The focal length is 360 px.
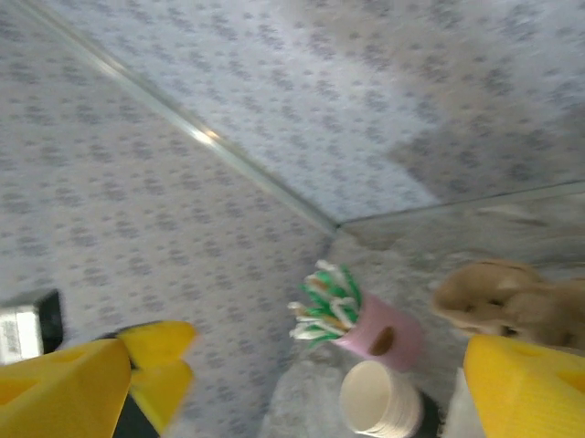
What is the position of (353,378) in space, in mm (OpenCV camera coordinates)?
(85, 228, 508)

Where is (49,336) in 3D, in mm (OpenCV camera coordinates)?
(-167, 80, 242)

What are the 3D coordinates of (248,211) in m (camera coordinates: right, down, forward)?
(-0.121, -0.022, 0.950)

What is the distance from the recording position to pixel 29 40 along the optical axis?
72.1 centimetres

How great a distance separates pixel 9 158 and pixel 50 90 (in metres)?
0.164

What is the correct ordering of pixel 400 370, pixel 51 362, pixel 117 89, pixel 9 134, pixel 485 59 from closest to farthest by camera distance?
pixel 51 362, pixel 485 59, pixel 400 370, pixel 9 134, pixel 117 89

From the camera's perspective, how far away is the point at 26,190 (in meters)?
0.688

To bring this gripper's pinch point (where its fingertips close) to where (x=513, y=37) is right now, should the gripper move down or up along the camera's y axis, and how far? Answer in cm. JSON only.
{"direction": "up", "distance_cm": 25.9}

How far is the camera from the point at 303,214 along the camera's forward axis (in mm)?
1042

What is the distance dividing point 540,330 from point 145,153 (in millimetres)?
798

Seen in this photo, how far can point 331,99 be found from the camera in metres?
0.643

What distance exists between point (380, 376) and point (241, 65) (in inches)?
22.45

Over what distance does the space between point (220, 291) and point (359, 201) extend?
16.43 inches

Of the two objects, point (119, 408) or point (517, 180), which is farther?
point (517, 180)

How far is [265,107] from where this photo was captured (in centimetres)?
73.6

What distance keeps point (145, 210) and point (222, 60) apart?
0.371 metres

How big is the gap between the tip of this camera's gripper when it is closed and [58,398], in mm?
53

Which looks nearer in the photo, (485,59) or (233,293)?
(485,59)

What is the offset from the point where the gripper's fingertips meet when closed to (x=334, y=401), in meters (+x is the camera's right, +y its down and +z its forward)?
(0.080, 0.331, 0.618)

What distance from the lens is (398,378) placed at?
47.1 centimetres

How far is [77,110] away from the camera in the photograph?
2.475ft

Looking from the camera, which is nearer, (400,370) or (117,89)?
(400,370)

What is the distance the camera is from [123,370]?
9.2 cm

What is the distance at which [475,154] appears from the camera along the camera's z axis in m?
0.625

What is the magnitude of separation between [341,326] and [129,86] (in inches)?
27.45

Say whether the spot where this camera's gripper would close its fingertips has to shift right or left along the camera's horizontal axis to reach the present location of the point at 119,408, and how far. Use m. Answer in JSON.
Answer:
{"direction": "left", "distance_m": 0.046}

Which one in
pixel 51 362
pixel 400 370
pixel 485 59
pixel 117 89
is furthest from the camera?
pixel 117 89
